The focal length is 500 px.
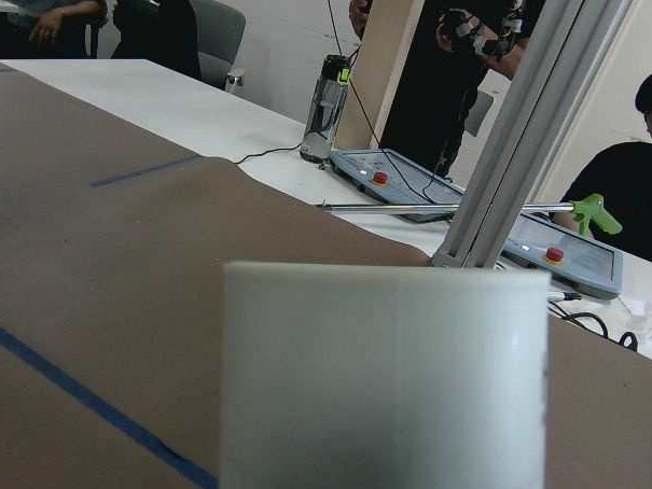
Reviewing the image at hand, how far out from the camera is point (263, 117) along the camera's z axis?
53.21 inches

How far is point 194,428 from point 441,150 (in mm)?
1290

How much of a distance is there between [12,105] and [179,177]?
11.54 inches

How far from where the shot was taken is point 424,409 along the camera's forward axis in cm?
9.9

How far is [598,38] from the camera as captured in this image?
1.451 ft

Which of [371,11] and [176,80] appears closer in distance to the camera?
[371,11]

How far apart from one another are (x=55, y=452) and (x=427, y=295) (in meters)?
0.274

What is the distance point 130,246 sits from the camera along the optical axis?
479mm

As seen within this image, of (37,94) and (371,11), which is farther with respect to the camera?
(371,11)

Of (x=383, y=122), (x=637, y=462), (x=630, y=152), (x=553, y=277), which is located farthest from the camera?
(x=630, y=152)

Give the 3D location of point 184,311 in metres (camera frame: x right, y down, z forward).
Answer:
(-0.118, 0.056, 0.416)

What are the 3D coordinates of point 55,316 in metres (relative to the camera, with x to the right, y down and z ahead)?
(-0.203, 0.054, 0.374)

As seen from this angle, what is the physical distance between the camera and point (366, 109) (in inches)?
47.89

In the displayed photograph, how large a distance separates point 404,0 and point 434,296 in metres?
1.157

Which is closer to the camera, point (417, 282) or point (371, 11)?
point (417, 282)

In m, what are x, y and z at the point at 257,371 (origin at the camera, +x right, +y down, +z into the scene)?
(-0.014, 0.027, 0.105)

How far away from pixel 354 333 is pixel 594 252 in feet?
3.451

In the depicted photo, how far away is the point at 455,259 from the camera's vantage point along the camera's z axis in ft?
1.871

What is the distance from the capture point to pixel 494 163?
1.691 ft

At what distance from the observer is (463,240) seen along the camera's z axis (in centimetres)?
55.7

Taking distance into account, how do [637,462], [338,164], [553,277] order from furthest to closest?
[338,164], [553,277], [637,462]

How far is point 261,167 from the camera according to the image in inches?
40.38
